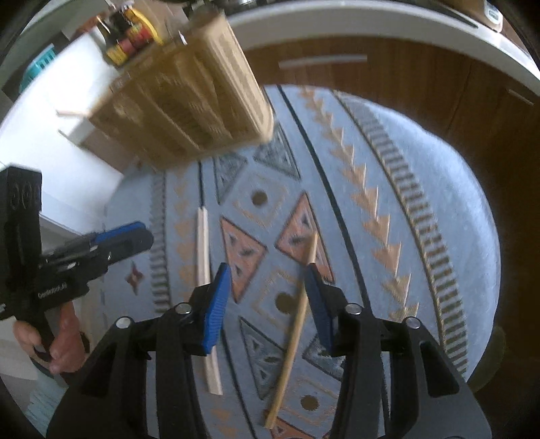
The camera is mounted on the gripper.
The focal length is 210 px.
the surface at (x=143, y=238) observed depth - 14.1 cm
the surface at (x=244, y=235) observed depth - 19.8 cm
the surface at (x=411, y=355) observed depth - 4.8 cm
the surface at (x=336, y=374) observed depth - 13.2 cm
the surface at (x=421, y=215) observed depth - 15.1 cm
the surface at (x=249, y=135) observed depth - 21.6 cm
